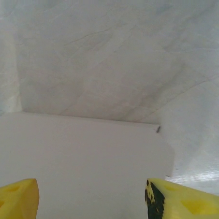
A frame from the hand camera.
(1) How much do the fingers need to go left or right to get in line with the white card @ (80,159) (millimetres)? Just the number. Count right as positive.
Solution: -8
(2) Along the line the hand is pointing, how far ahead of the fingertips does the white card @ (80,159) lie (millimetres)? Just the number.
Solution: 56
